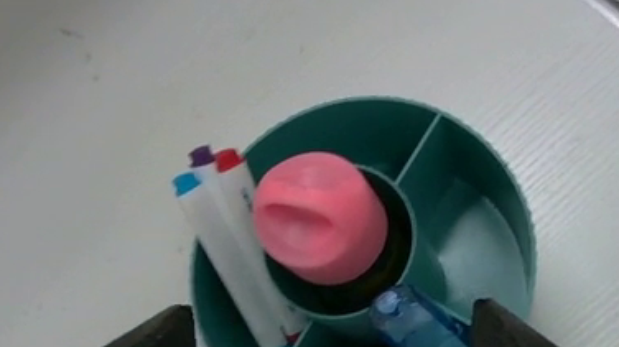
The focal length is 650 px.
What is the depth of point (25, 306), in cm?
41.8
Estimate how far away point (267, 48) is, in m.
0.43
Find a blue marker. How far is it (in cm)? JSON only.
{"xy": [425, 331], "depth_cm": 23.8}
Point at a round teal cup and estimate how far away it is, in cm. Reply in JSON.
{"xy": [493, 252], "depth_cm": 33.1}
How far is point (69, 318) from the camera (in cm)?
40.7
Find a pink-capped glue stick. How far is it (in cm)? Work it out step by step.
Pixel: (316, 216)
Edges: (282, 163), (358, 277)
Size in the image = sqrt((358 - 282)^2 + (277 - 163)^2) = 137 px
Physical size ≈ 4.8 cm
Depth = focal length * physical size / size in the image = 650 * 4.8 / 137 = 22.8 cm
